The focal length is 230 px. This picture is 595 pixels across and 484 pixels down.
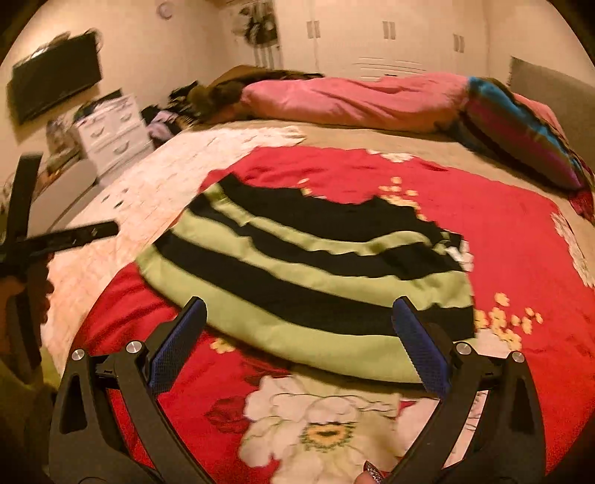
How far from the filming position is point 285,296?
220 mm

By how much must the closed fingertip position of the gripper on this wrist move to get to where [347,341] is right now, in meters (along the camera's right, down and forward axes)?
(0.043, 0.055, 0.054)

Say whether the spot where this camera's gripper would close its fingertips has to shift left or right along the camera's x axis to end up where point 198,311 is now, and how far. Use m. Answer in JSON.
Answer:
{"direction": "left", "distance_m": 0.049}

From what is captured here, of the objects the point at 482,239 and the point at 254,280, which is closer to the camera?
the point at 254,280

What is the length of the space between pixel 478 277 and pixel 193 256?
0.38 meters

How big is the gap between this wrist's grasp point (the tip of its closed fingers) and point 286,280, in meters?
0.10

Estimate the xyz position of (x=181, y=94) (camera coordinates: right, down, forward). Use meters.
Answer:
(-1.165, -1.441, 1.763)

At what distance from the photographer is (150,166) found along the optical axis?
26.37 inches

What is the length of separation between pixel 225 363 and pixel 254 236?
0.526 ft

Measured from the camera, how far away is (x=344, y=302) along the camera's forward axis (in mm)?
214

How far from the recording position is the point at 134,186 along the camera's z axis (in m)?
0.56

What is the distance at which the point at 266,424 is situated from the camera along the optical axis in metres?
0.15

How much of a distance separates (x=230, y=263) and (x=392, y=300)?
6.93 inches

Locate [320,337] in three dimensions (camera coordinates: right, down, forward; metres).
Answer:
(0.021, 0.090, 0.191)

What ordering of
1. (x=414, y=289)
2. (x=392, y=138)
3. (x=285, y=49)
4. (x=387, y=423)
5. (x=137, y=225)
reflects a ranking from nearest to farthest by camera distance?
1. (x=387, y=423)
2. (x=414, y=289)
3. (x=137, y=225)
4. (x=392, y=138)
5. (x=285, y=49)

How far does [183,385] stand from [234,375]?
0.06 meters

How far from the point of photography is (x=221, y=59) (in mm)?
2361

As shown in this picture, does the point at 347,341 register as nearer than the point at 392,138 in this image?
Yes

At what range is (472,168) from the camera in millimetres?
470

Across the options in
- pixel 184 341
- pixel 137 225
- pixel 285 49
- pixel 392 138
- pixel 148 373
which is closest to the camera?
pixel 148 373

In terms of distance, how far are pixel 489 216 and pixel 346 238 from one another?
294 millimetres

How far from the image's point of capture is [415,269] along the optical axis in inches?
8.62

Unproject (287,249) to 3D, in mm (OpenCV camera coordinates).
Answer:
(-12, 16, 296)

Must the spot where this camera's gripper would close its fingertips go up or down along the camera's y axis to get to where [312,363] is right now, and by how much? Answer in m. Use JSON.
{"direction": "down", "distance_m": 0.073}

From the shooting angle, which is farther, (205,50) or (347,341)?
(205,50)

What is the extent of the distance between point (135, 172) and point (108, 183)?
2.711 feet

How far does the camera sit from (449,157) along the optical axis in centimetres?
52.3
